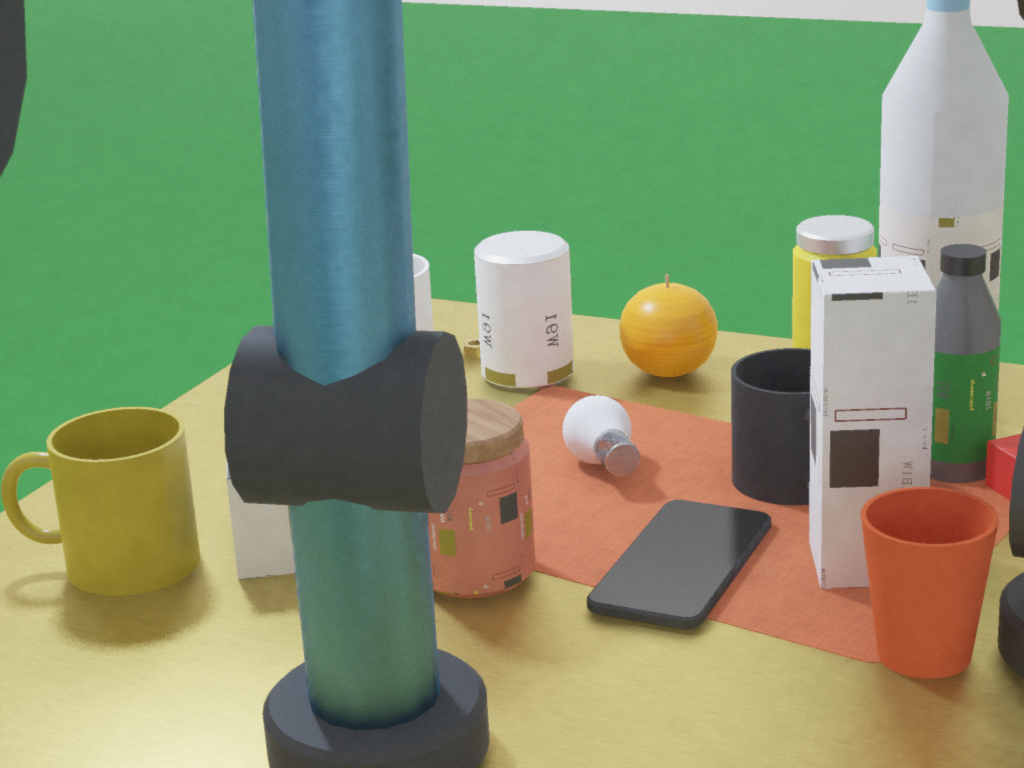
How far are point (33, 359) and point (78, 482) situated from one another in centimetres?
238.1

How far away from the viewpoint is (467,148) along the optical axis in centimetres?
470.7

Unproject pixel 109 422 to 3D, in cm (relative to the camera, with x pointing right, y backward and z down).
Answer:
(-26.6, -127.4, 2.5)

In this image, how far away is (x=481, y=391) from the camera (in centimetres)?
151.6

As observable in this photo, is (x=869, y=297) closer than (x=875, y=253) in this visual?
Yes

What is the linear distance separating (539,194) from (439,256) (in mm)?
459

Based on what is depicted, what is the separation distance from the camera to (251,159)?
471.4 centimetres

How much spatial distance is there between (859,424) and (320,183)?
400mm

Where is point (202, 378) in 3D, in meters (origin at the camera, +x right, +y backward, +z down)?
(-0.542, -3.376, -0.010)

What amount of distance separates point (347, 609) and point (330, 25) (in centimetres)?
29.3

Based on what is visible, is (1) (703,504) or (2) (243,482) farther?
(1) (703,504)

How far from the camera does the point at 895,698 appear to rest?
1.070m

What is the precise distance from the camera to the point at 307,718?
1016mm

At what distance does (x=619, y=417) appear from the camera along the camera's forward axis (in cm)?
135.4

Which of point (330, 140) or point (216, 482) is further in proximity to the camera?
point (216, 482)

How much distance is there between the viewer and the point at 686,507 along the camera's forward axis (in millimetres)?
1286

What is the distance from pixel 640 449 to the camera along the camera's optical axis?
139.7 centimetres
